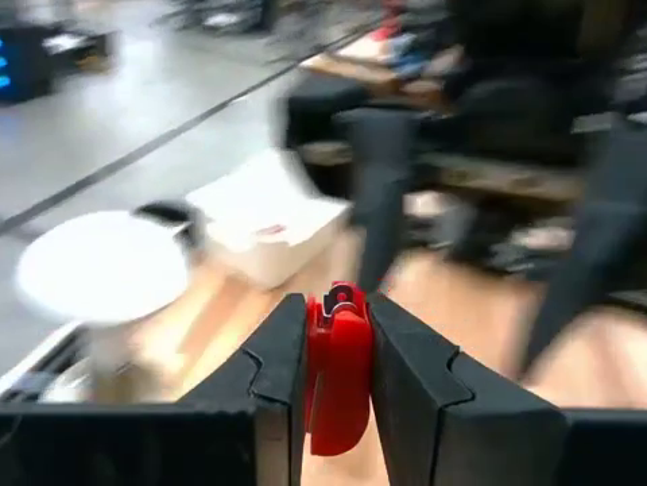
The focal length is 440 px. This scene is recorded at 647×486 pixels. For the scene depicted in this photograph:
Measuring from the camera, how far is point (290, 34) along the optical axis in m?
5.194

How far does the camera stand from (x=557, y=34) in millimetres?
159

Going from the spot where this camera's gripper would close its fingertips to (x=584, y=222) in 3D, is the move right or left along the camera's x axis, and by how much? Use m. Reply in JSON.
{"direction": "right", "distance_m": 0.074}

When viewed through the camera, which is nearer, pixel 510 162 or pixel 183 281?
pixel 510 162

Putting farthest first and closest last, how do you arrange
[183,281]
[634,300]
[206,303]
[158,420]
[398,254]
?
[634,300] → [206,303] → [183,281] → [398,254] → [158,420]

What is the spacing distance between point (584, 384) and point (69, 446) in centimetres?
56.7

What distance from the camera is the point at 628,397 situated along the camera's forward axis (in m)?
0.487

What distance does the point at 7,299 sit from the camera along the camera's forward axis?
149.1cm

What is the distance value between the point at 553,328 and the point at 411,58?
1795mm

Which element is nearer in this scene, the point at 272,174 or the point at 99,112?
the point at 272,174

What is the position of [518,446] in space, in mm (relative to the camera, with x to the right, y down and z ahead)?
(19, 19, 43)

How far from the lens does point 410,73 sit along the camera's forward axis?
1.707 meters

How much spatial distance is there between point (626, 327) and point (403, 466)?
2.135ft

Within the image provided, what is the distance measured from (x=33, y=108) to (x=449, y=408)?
11.801ft

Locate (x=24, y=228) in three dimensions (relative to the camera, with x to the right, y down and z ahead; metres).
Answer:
(-1.318, -0.063, 1.827)

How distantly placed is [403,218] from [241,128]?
3.239 metres

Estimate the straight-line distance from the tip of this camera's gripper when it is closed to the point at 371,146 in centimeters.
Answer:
8.5

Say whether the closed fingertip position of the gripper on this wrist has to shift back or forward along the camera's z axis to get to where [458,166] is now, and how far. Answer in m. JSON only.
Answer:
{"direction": "forward", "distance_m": 0.065}

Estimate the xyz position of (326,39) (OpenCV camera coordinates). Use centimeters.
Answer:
(3.0, -236.0, 509.9)

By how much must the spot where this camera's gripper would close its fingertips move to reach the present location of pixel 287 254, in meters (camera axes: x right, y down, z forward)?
(-0.045, -0.007, 0.393)

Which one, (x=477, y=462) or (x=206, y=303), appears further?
(x=206, y=303)

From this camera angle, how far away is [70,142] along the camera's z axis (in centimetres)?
258.1

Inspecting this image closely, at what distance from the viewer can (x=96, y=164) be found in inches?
95.16

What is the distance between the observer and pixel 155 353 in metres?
0.414

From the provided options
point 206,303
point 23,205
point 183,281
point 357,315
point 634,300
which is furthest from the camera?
point 23,205

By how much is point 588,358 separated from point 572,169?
0.460 meters

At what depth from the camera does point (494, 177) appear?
17.0 centimetres
